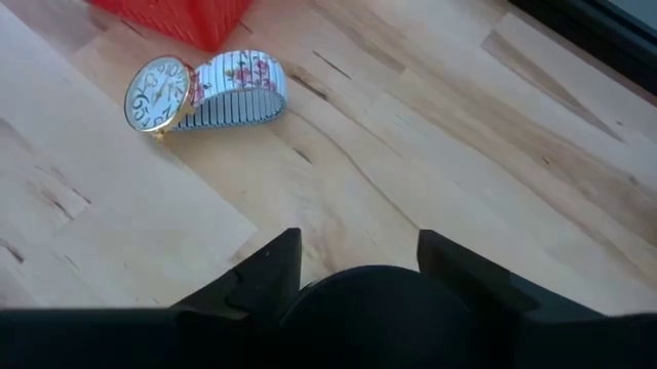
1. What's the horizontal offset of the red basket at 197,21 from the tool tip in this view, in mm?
Left: 77 millimeters
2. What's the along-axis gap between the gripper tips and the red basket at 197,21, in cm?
Around 8.9 centimeters
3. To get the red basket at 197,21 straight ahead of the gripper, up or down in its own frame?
Up
